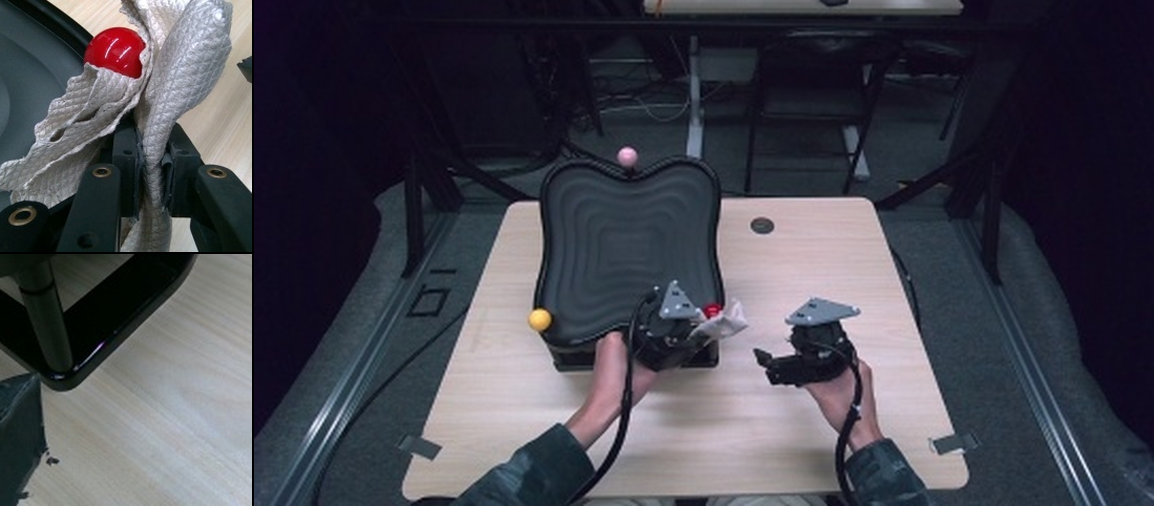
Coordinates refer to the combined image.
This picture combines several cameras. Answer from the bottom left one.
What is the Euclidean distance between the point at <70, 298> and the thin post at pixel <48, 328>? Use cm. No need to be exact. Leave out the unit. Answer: 8
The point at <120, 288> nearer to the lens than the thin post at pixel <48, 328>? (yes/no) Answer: No
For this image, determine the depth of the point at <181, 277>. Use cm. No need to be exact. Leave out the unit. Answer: 26
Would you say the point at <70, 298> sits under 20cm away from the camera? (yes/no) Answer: No
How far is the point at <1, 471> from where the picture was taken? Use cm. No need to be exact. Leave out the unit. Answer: 7
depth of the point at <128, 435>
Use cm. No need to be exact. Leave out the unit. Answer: 21
